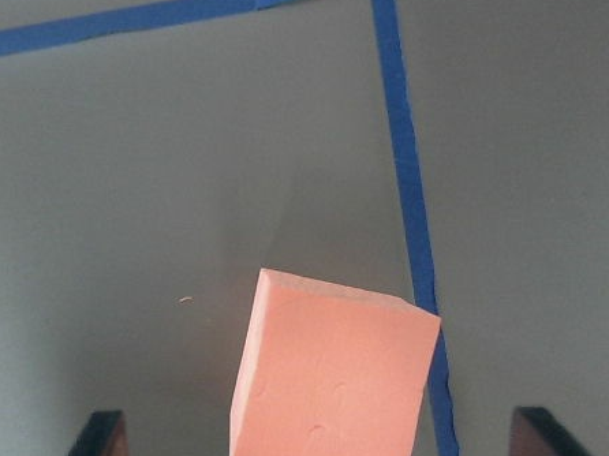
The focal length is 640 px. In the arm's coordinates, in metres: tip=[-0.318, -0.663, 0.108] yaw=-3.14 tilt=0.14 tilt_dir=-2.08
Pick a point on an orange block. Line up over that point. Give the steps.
Orange block: at (336, 357)
Spot straight below the gripper: (298, 377)
Gap right in the image ≈ 0.013 m
Gap up in the image ≈ 0.007 m
Image right, in the arm's axes = (cos(yaw), sin(yaw)) = (cos(-3.14), sin(-3.14)) = (-1.000, -0.002)
Image up, in the arm's axes = (-sin(yaw), cos(yaw)) = (0.002, -1.000)
Move = gap right · image right + gap up · image up = 0.013 · (-1.000, -0.002) + 0.007 · (0.002, -1.000) = (-0.013, -0.007) m
Target = tip + move = (-0.318, -0.663) + (-0.013, -0.007) = (-0.331, -0.670) m
Length of the move = √((-0.013)² + (-0.007)²) = 0.015 m
Lined up before moving (within 0.02 m)? 0.015 < 0.02, so yes
